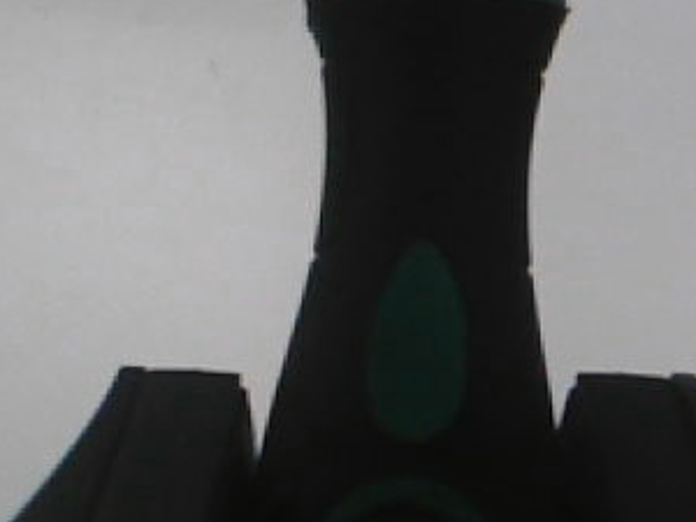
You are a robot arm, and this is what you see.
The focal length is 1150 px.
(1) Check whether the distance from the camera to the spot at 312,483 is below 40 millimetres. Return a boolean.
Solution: false
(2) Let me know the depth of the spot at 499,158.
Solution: 10.3 centimetres
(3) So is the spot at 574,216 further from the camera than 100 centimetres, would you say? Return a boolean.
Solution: false
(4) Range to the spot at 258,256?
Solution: 49.4 centimetres
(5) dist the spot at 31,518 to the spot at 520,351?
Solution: 4.2 centimetres
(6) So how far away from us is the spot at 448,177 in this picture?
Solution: 10.2 centimetres
